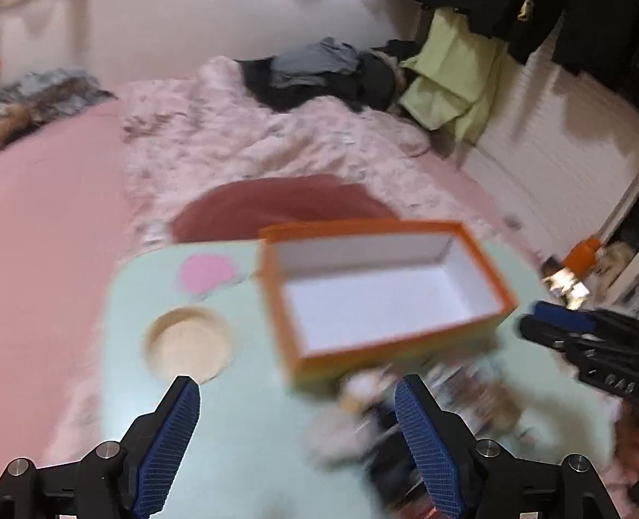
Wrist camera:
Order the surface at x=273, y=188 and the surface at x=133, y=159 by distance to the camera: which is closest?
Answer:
The surface at x=273, y=188.
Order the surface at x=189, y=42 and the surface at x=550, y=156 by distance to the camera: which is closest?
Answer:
The surface at x=550, y=156.
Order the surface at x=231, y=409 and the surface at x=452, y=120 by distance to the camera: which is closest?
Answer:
The surface at x=231, y=409.
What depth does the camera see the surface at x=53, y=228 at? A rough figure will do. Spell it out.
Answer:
Five hundred eighty-one millimetres.
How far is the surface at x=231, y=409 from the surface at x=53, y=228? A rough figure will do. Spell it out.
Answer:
Six hundred forty-seven millimetres.
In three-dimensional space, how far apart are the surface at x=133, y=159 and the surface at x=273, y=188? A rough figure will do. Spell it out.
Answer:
Five hundred twenty-two millimetres.
